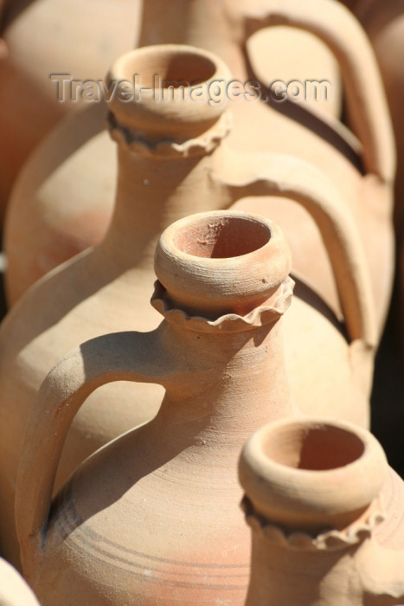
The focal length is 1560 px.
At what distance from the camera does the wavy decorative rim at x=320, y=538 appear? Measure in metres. Roughly 0.789 metres from the viewpoint.
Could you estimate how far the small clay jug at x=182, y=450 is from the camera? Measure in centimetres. Depth: 94.6 centimetres.
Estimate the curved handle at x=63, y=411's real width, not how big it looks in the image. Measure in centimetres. Close to 2.6 centimetres.
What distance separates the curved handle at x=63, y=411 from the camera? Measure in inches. The curved handle at x=63, y=411 sits about 37.5 inches away.
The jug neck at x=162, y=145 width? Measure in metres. Around 0.080 metres, I'd say.
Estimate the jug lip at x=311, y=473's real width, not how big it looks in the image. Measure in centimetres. 7.5 centimetres wide.
